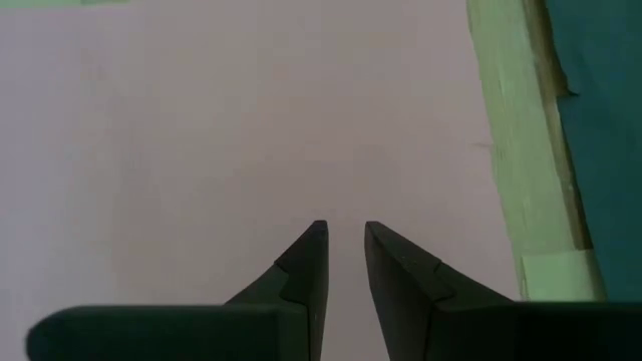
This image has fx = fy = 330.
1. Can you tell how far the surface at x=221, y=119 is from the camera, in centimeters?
13.7 cm.
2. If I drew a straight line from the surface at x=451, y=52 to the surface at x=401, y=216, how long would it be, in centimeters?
7.9 cm.
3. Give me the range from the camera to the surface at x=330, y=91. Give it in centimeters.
14.2 cm.
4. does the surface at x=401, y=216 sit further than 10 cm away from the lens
Yes.
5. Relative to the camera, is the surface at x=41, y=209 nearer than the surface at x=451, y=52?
Yes.
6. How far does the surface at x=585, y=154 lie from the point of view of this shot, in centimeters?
14.4 cm.
